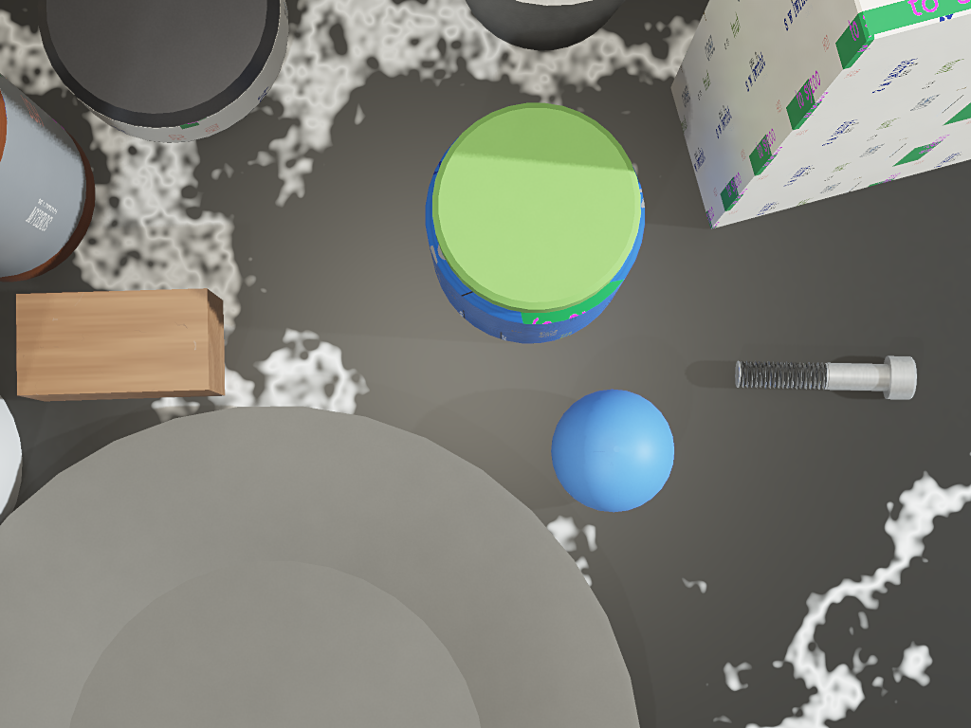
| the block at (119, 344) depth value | 0.602 m |
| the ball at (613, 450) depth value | 0.593 m |
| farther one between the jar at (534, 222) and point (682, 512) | point (682, 512) |
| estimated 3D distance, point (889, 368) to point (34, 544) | 0.309 m |
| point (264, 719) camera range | 0.625 m |
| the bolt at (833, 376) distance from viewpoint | 0.625 m |
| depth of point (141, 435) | 0.619 m |
